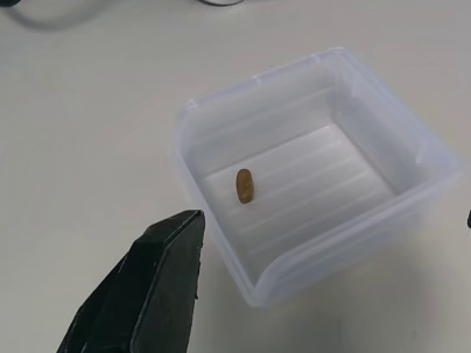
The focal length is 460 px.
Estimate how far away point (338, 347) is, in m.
0.205
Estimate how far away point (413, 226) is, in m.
0.241
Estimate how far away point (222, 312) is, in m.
0.217
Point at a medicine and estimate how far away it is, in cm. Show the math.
Position in the image: (245, 184)
Opposite edges: (242, 169), (246, 202)
Apparent size = sqrt((246 - 242)^2 + (202 - 169)^2) = 33 px
Physical size ≈ 1.8 cm
Distance from the camera = focal length * physical size / apparent size = 460 * 1.8 / 33 = 25.1 cm
